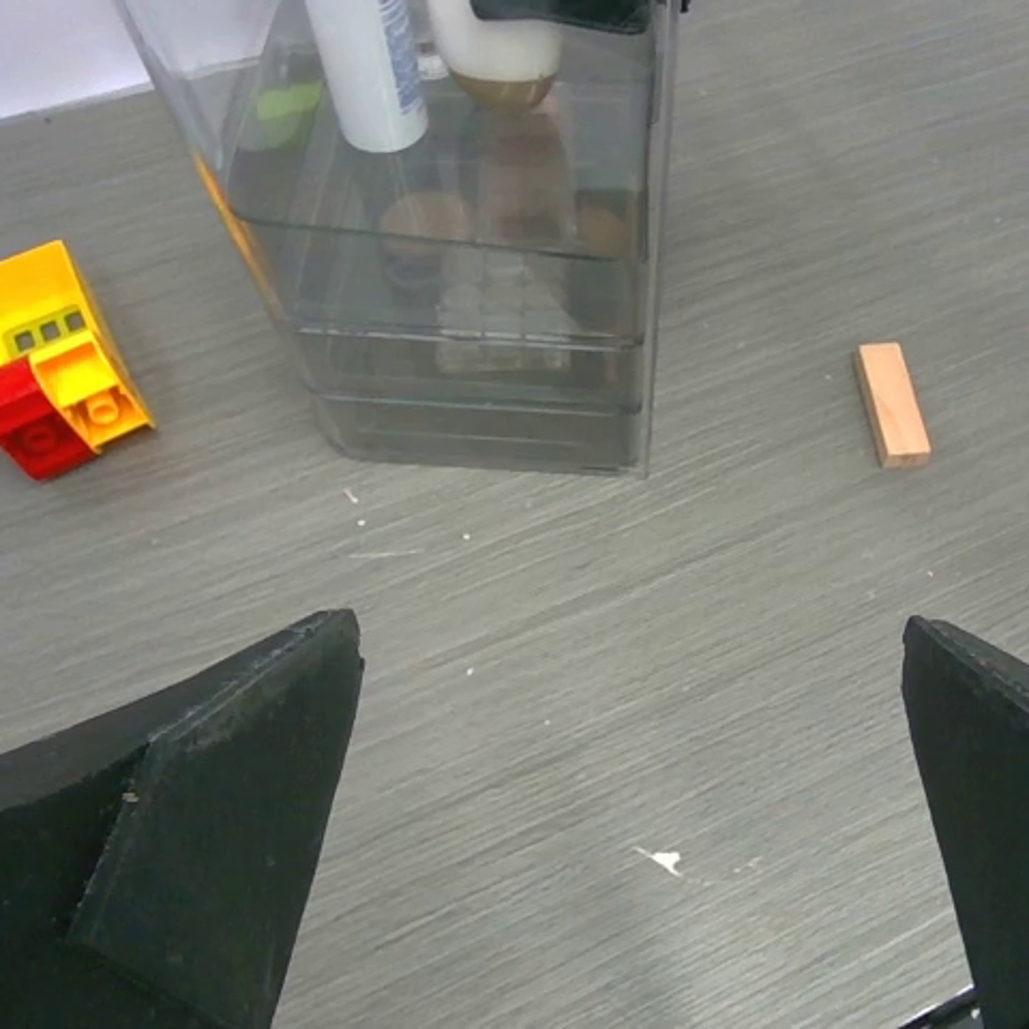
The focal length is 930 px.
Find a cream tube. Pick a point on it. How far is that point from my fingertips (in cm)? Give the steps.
Where the fingertips would meet: pixel (629, 632), depth ≈ 14.9 cm
Cream tube: pixel (502, 54), depth ≈ 43.9 cm
Ahead = object depth − fingertip depth = 43.9 − 14.9 = 29.0 cm
Right of the fingertips ≈ -6.5 cm
Down from the fingertips ≈ -24.0 cm
Straight-line distance = √(ahead² + right² + down²) = √(29.0² + (-6.5)² + (-24.0)²) = 38.2 cm
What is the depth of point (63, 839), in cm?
7.4
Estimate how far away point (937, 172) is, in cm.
61.9
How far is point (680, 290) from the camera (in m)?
0.565
